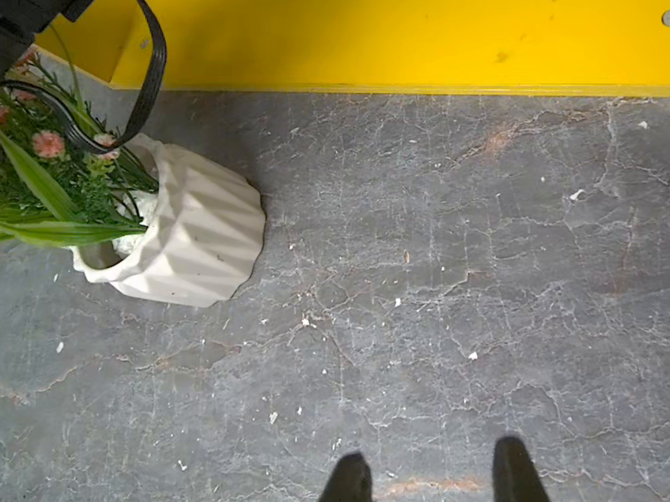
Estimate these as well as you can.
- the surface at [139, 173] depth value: 33.2 cm
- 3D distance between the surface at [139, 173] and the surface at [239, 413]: 14.9 cm
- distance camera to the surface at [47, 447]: 45.3 cm
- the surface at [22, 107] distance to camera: 27.4 cm
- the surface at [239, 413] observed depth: 35.7 cm
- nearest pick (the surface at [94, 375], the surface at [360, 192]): the surface at [360, 192]
